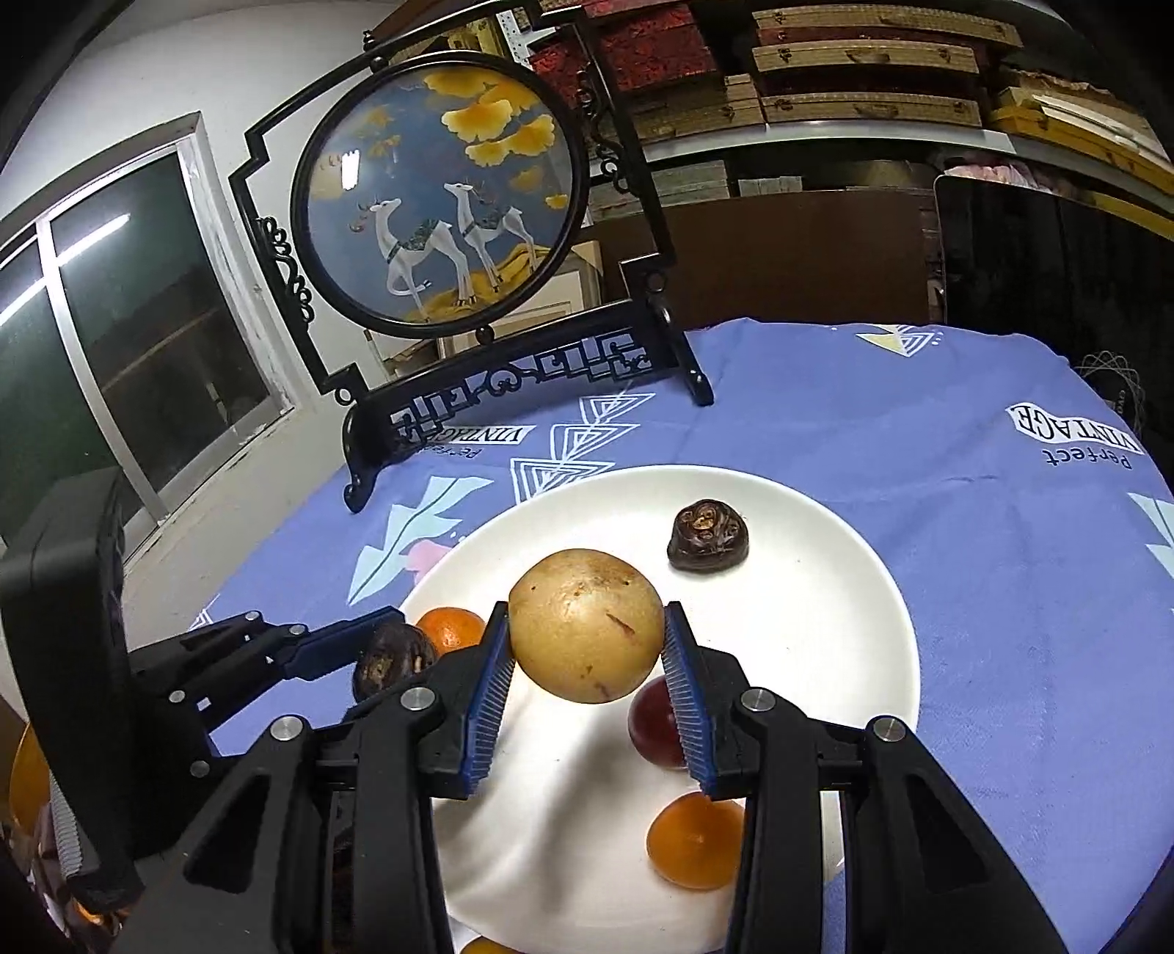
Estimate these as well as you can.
(1) Which of the plate and the round yellow-brown fruit is the camera farther from?
Solution: The plate
(2) The round yellow-brown fruit — how wide is it in reality (cm)? Roughly is fine.
Solution: 4 cm
